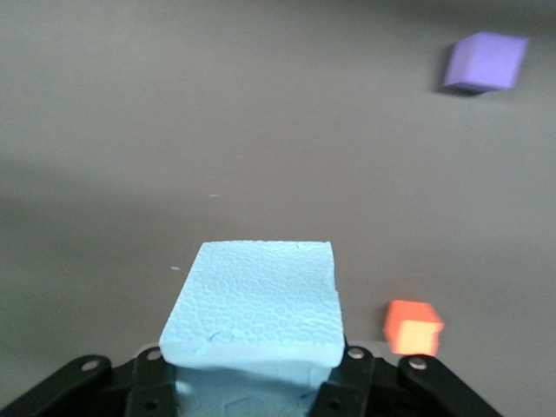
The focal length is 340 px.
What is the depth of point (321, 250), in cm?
14.7
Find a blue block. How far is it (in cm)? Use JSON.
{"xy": [252, 313], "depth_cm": 11.0}
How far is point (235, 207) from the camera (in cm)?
54.9
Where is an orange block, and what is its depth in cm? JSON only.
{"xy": [415, 327], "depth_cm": 52.5}
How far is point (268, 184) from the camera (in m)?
0.537
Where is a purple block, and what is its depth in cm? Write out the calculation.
Location: (485, 62)
Endpoints: (448, 58), (520, 69)
Size in the image = sqrt((520 - 448)^2 + (69 - 58)^2) = 73 px
True size: about 9.2 cm
Depth = focal length * true size / size in the image = 340 * 9.2 / 73 = 42.8 cm
